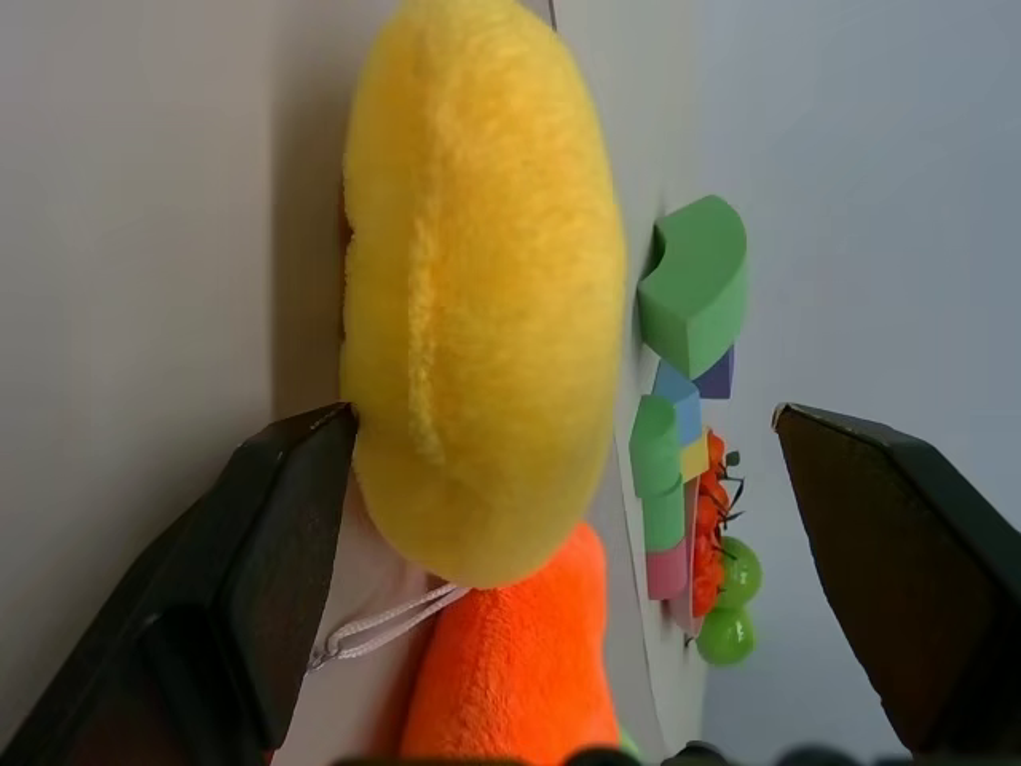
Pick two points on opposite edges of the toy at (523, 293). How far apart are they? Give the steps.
Physical span ≈ 4.4 cm
Edge pixels: (347, 290), (623, 296)
Apparent span = √((623 − 347)² + (296 − 290)²) = 276 px
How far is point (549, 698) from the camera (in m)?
0.135
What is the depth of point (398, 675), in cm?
14.2
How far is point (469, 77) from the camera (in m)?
0.083
